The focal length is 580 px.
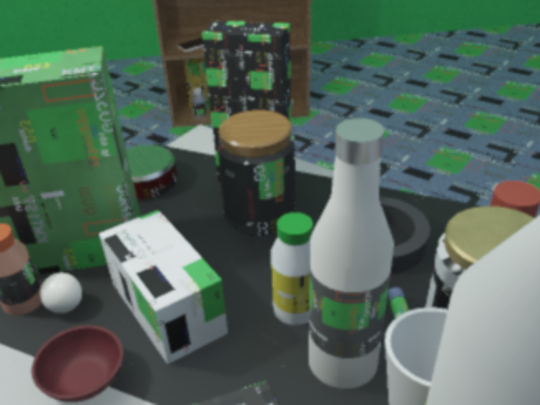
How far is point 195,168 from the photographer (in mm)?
785

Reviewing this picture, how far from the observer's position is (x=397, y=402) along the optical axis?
43.3 centimetres

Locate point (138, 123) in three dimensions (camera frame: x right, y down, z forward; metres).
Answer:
(-0.541, -0.324, 2.399)

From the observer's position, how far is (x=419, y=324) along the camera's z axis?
0.453m

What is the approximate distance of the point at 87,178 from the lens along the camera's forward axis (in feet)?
1.854

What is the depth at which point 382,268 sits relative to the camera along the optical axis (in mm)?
423

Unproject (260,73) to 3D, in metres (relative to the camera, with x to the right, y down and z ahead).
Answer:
(-0.012, -0.140, 0.651)

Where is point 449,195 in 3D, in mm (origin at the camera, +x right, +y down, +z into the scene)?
(569, -21, 1916)

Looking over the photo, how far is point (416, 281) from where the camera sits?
59.7 centimetres

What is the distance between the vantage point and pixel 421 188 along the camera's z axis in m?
1.952

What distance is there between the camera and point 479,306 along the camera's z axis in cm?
23.6

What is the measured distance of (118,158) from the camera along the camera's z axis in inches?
22.02
